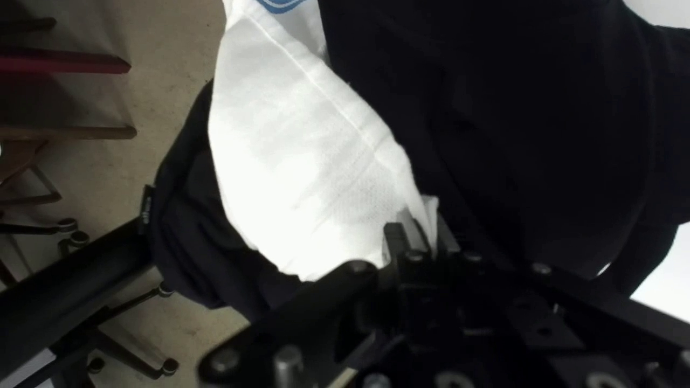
> The spot at pixel <207, 306> vs the white cloth @ <302, 161>: is the first one farther from the camera?
Yes
> How far away from the viewer does the spot at pixel <34, 90> sit in centimeters?
136 centimetres
> I want to know how far the spot at pixel <221, 22> is from the camera. Answer in centimeters.
113 centimetres
> Depth to the spot at pixel <167, 125>, please. Answer in centimeters.
129 centimetres
> Which is farther from the spot the photo was taken from, the spot at pixel <454, 365> or the spot at pixel <280, 132>?
The spot at pixel <280, 132>
